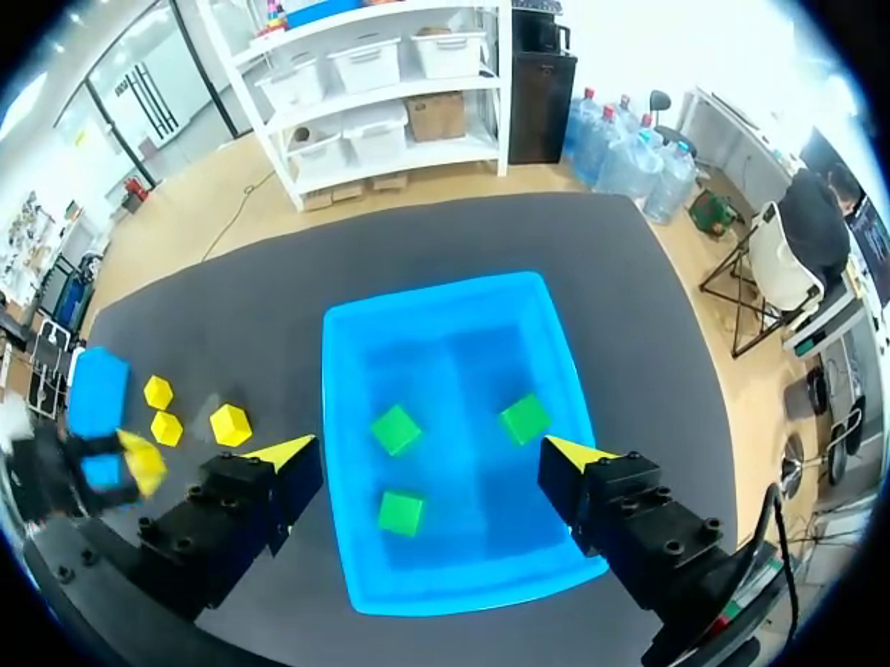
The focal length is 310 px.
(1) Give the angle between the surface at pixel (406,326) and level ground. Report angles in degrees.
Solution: 90 degrees.
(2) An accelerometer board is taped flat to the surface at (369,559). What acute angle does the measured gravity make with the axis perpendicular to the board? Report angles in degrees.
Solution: 88 degrees.
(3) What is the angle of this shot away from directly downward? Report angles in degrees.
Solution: 25 degrees.
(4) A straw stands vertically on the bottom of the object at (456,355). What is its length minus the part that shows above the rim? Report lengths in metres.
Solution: 0.07 m.
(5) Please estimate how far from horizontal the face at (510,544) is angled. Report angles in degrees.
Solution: 2 degrees.
